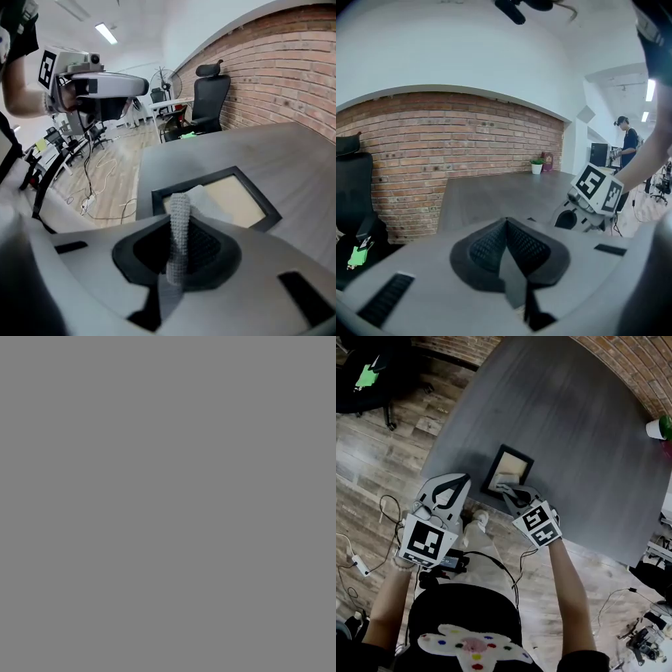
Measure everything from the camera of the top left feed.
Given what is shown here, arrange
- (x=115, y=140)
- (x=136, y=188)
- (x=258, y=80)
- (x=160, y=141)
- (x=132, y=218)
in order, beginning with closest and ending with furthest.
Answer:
(x=258, y=80)
(x=132, y=218)
(x=136, y=188)
(x=160, y=141)
(x=115, y=140)

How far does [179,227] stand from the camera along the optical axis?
0.09 m

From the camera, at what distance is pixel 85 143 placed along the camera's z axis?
10.923 ft

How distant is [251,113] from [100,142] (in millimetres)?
3447

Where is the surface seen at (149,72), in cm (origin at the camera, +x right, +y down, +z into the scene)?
(-80.3, -353.0, 299.1)

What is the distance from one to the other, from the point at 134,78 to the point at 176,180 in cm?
17.0

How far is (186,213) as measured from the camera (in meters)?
0.09

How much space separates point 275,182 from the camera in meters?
0.13

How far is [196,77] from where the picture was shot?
1357 mm

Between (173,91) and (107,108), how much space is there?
3795 millimetres

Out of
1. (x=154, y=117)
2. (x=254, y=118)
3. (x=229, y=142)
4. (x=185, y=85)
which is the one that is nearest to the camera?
(x=229, y=142)

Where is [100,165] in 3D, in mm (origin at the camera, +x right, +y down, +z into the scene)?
(-1397, -40, 1950)

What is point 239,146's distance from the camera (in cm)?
22.6

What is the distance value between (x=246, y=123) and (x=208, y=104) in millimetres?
446

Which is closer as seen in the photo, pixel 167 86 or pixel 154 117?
pixel 154 117

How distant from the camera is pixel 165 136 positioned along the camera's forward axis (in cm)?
119.8

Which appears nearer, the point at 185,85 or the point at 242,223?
the point at 242,223

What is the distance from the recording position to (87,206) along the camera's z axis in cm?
118.3

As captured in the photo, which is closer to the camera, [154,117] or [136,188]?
[136,188]

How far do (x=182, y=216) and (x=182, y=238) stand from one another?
0.82 inches

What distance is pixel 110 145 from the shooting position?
106.68 inches

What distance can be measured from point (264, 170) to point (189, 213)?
0.18 meters

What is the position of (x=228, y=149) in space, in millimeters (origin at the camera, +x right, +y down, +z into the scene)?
(148, -44, 224)
